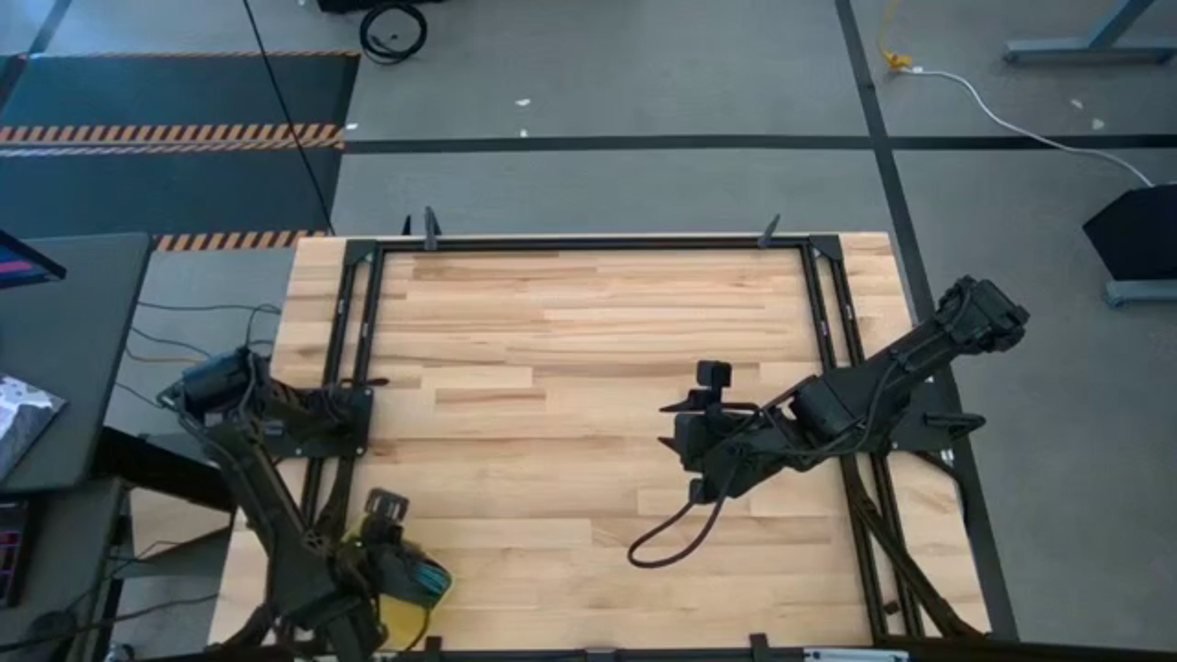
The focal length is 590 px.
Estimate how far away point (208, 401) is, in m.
0.652
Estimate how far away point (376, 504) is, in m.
0.807
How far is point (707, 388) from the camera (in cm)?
74.0
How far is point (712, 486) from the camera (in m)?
0.738
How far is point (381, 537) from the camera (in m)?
0.812
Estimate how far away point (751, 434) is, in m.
0.636
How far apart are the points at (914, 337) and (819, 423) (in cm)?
14.4
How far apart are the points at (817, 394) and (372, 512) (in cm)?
60.0
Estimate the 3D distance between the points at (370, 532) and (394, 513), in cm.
5.0
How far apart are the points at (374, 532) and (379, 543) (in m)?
0.017
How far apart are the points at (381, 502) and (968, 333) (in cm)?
75.3
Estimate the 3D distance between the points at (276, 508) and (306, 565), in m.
0.069
